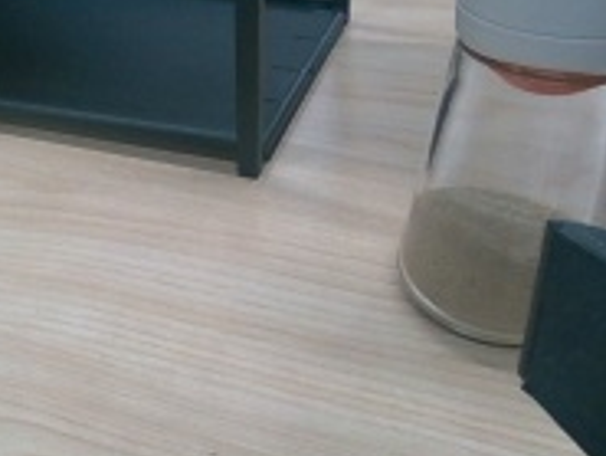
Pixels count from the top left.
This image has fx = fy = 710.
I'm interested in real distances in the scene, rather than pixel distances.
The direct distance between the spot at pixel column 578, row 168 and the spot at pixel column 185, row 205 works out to 171 mm.
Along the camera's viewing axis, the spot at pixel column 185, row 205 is 337 mm out.
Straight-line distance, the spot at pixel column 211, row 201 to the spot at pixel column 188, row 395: 116 mm.
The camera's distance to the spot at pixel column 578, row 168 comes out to 235 mm.
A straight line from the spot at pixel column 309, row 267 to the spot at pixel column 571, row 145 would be 116 mm long.
